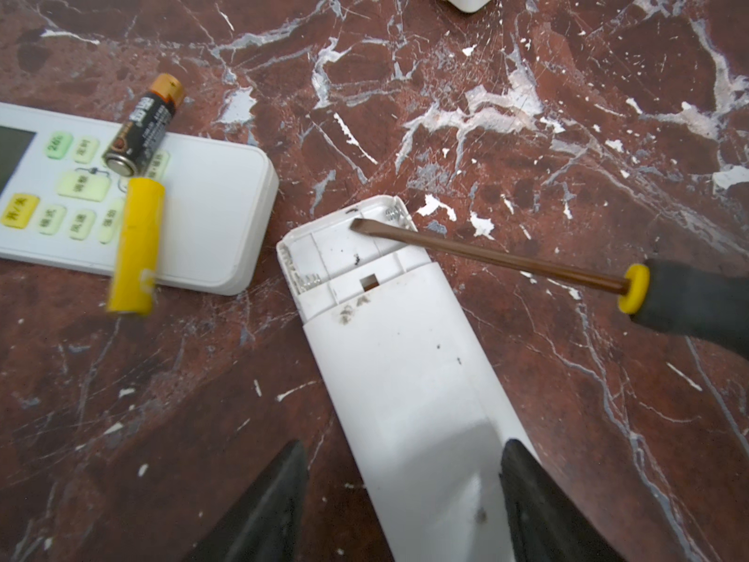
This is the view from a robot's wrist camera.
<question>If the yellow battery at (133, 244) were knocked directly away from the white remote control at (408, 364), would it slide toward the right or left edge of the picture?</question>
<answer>Left.</answer>
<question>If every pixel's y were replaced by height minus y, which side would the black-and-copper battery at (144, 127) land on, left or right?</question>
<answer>Left.</answer>
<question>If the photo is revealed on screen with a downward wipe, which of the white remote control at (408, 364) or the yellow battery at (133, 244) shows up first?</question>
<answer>The yellow battery.</answer>
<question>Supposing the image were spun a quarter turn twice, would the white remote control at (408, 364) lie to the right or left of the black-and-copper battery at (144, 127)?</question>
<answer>Left.</answer>
